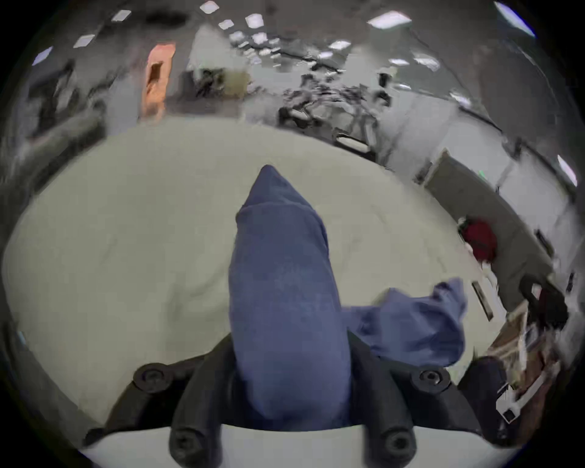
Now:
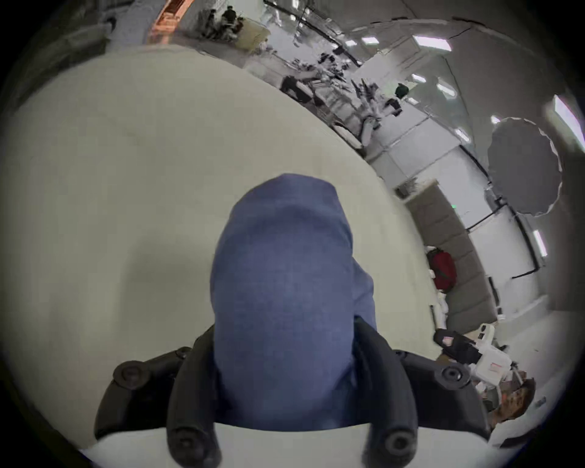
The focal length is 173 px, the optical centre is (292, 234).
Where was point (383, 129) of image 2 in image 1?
[383, 124]
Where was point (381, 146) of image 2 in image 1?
[389, 141]
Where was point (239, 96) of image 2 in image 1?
[213, 144]
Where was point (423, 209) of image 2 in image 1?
[445, 185]
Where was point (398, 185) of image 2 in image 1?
[417, 173]
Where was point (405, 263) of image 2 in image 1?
[423, 243]
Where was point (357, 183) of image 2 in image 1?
[346, 180]
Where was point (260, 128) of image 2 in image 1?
[227, 164]
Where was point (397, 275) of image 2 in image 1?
[407, 258]
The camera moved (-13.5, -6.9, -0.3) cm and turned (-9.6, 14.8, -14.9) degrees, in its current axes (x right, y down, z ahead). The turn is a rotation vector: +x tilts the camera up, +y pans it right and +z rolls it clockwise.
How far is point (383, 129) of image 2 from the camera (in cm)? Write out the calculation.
In image 1: (383, 124)
Lens distortion: too large to triangulate
Depth by eye ≈ 311.0 cm
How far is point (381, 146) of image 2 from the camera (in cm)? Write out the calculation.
In image 1: (389, 141)
Lens distortion: too large to triangulate
Depth by eye ≈ 305.8 cm
